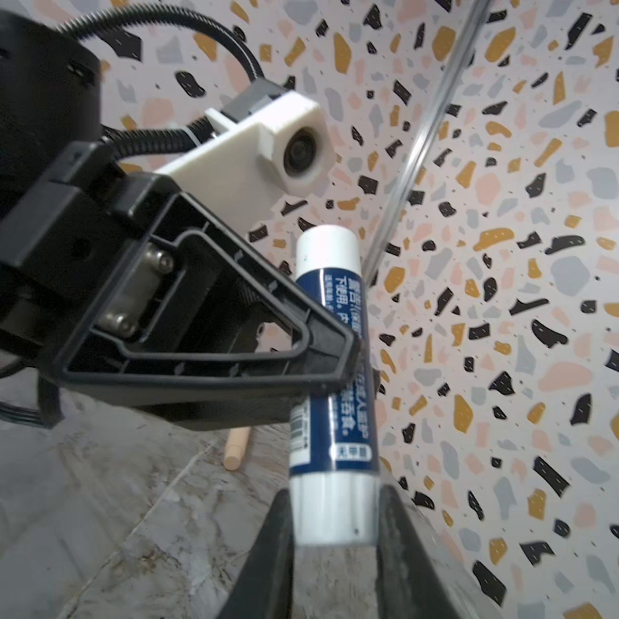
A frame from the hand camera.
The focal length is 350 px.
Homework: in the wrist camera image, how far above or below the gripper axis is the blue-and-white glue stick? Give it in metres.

Roughly 0.022 m up.

